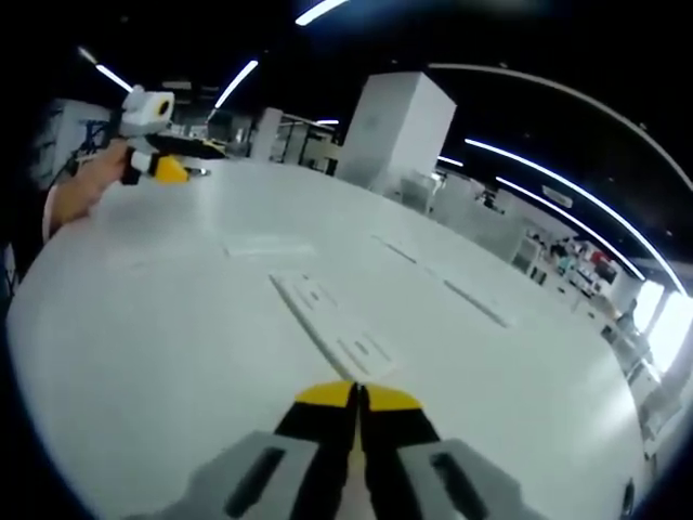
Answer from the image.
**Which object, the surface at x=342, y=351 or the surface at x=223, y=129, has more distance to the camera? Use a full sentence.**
Seen from the camera, of the surface at x=342, y=351 and the surface at x=223, y=129 the further one is the surface at x=223, y=129.

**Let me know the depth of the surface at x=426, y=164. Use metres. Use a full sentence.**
The z-distance from the camera to the surface at x=426, y=164 is 3.15 metres.

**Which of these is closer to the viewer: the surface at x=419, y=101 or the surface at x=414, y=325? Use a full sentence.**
Between the surface at x=419, y=101 and the surface at x=414, y=325, the one more in the foreground is the surface at x=414, y=325.

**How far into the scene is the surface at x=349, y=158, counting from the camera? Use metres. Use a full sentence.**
From the viewpoint of this photo, the surface at x=349, y=158 is 3.19 metres away.

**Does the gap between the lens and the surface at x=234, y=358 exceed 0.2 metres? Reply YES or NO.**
NO

